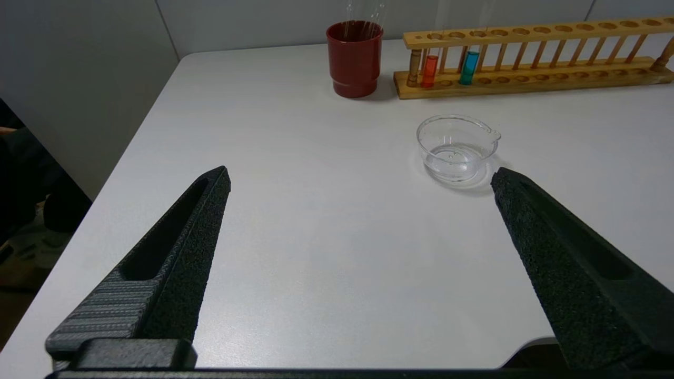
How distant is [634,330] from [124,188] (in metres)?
0.47

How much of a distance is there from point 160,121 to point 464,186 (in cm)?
44.3

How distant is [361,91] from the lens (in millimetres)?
518

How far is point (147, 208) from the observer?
1.282 ft

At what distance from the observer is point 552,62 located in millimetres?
514

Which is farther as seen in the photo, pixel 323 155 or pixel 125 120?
pixel 125 120

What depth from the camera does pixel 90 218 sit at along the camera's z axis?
0.38m

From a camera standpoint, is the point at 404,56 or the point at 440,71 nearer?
the point at 440,71

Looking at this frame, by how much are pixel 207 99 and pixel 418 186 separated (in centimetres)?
36.5

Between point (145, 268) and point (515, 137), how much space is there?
1.517 ft

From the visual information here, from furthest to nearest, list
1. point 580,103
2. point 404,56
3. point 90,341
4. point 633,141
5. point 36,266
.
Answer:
point 36,266 → point 404,56 → point 580,103 → point 633,141 → point 90,341

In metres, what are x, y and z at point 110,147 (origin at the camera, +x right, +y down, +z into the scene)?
(-0.571, -0.100, 0.861)

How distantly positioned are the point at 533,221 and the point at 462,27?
68.1 cm

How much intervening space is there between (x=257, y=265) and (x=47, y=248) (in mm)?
1271

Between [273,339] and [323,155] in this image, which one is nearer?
[273,339]

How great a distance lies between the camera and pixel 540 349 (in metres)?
0.26

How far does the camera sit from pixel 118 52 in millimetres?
678

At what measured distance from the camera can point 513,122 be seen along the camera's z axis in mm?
459

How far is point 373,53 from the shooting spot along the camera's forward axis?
478mm

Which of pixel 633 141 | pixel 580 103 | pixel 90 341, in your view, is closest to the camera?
pixel 90 341

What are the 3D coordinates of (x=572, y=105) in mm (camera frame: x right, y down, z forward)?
(342, -117, 481)

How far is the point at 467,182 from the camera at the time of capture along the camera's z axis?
38.7 cm

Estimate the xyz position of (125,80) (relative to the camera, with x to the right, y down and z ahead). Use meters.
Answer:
(-0.448, -0.229, 0.725)
